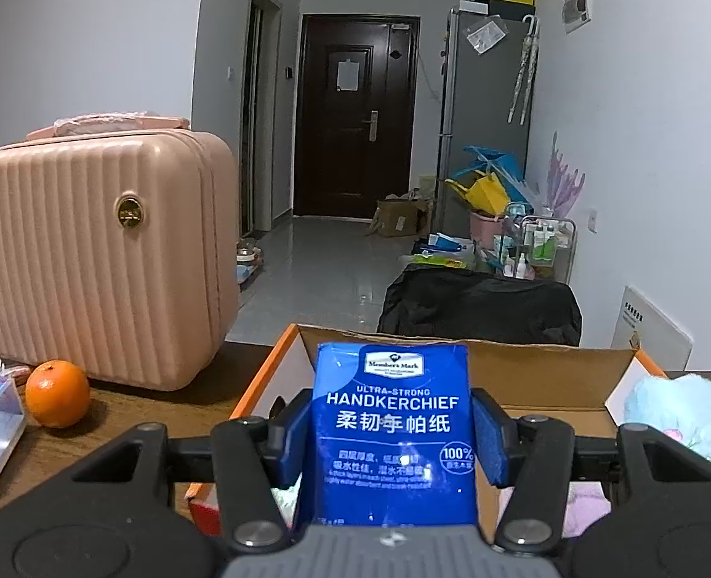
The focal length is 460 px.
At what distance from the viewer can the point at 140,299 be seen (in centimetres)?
36.2

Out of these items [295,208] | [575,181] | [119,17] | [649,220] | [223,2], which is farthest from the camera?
[295,208]

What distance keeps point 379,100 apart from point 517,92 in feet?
6.631

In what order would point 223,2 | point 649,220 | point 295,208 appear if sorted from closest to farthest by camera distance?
point 649,220
point 223,2
point 295,208

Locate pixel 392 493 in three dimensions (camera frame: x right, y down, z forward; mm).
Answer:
(9, 56, 118)

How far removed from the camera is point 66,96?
238.8 cm

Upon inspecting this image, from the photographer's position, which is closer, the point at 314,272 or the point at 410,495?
the point at 410,495

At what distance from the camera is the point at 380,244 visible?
3.850 metres

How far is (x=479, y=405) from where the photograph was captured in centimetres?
13.2

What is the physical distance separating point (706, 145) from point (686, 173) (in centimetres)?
11.8

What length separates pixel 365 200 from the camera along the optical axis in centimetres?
470.8

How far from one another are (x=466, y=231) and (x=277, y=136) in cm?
203.5

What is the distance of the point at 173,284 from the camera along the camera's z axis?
1.179 ft

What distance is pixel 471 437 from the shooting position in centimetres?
12.8

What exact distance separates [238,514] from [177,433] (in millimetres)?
334

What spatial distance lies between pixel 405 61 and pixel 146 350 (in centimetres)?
446.7

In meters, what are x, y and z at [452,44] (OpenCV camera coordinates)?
(0.578, -1.523, 2.528)

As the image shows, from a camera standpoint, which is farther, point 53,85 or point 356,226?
point 356,226

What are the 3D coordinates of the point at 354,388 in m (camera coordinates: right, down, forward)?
(0.000, 0.031, 0.142)

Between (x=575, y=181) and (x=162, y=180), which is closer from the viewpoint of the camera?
(x=162, y=180)

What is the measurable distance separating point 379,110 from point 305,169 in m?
0.966

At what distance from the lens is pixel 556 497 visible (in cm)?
6.7

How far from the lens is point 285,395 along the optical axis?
1.160 ft
